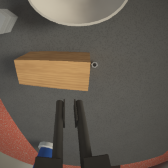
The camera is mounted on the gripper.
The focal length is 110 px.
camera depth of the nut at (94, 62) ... 167 millimetres
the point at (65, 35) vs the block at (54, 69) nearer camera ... the block at (54, 69)
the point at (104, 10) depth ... 113 millimetres
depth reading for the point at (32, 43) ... 156 millimetres
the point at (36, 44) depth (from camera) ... 158 millimetres
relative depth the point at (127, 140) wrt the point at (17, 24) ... 166 millimetres
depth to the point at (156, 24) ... 131 millimetres
